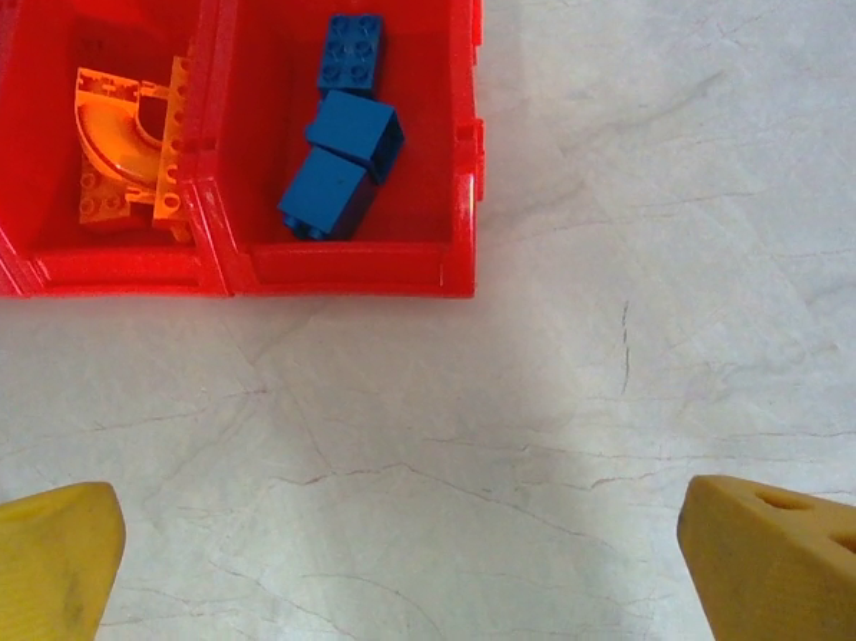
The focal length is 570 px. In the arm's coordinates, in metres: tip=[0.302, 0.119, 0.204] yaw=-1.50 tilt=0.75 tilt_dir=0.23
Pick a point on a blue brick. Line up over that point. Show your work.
Blue brick: pixel (360, 131)
Going straight down, the gripper lands at: (456, 477)
Gap right in the picture ≈ -0.040 m
Gap up in the picture ≈ 0.169 m
Picture right, in the arm's axes = (cos(yaw), sin(yaw)) = (cos(-1.50), sin(-1.50)) = (0.071, -0.997)
Picture up, in the arm's axes = (-sin(yaw), cos(yaw)) = (0.997, 0.071)
Move = gap right · picture right + gap up · picture up = -0.040 · (0.071, -0.997) + 0.169 · (0.997, 0.071) = (0.166, 0.052) m
Target = tip + move = (0.302, 0.119) + (0.166, 0.052) = (0.468, 0.171) m
Length of the move = √(0.166² + 0.052²) = 0.174 m
Lined up before the move (within 0.02 m)? 0.174 ≥ 0.02, so no
